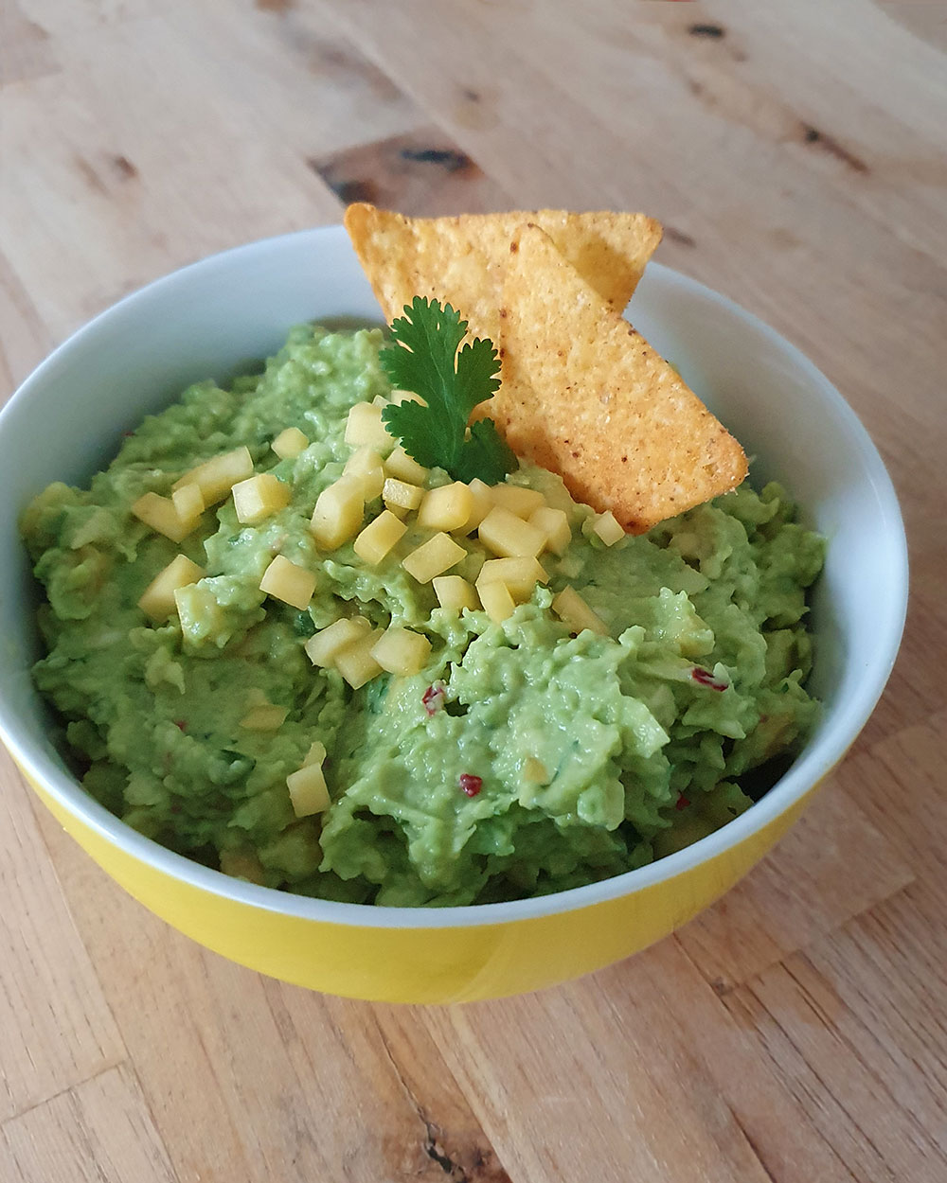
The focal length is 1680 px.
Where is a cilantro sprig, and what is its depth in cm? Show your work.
Position in the image: (445, 393)
Edge pixels: (412, 301), (488, 483)
Span in pixels = sqrt((488 - 412)^2 + (483 - 301)^2) = 197 px
Physical span ≈ 3.5 cm
Distance from the camera = focal length * physical span / span in pixels = 1680 * 3.5 / 197 = 29.8 cm
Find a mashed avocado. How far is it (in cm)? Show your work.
Position in the image: (449, 729)
Edge pixels: (41, 616), (810, 723)
Span in pixels = sqrt((810 - 41)^2 + (723 - 616)^2) = 776 px
Physical span ≈ 12.9 cm
Distance from the camera = focal length * physical span / span in pixels = 1680 * 12.9 / 776 = 27.9 cm
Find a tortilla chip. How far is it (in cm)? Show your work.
Position in the image: (486, 250)
Edge pixels: (360, 259), (653, 250)
Span in pixels = sqrt((653 - 360)^2 + (259 - 250)^2) = 293 px
Physical span ≈ 5.4 cm
Distance from the camera = focal length * physical span / span in pixels = 1680 * 5.4 / 293 = 31.0 cm
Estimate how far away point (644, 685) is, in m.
0.270
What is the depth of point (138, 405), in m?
0.326
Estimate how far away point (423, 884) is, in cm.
26.5
